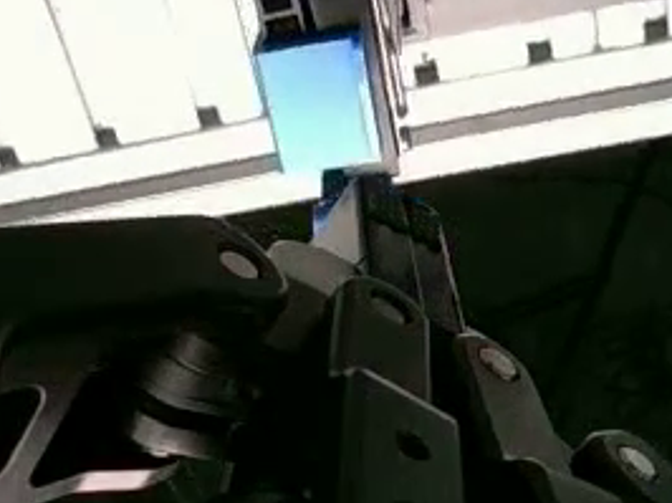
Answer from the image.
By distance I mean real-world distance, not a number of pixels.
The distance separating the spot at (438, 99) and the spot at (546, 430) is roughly 25.6 centimeters.
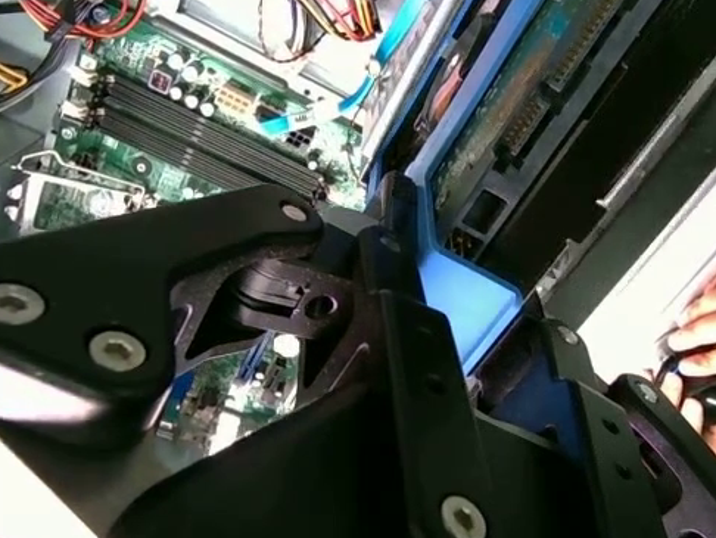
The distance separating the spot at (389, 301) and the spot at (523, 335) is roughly 4.7 centimeters.
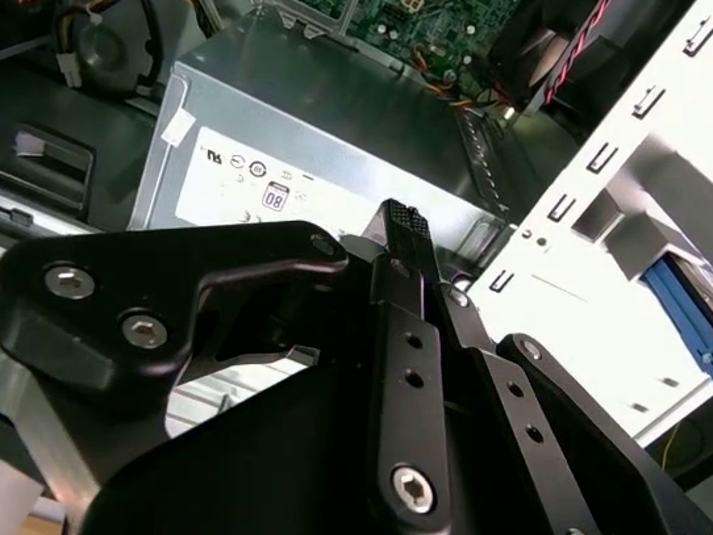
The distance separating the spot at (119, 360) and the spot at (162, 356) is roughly 0.6 centimeters.
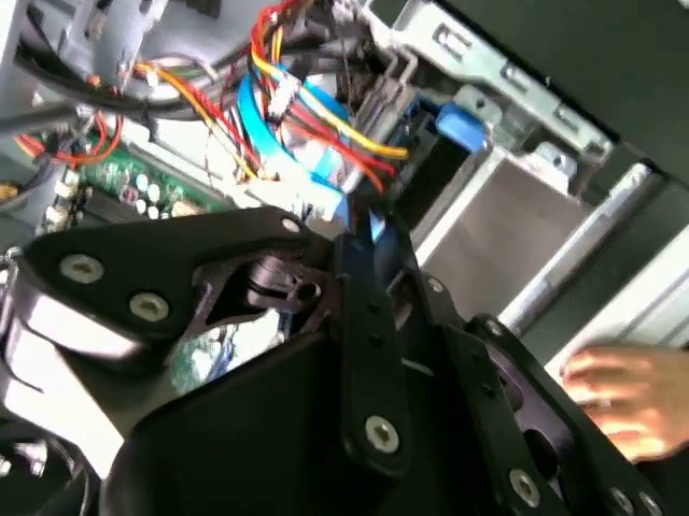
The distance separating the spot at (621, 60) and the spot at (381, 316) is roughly 10.8 centimeters.
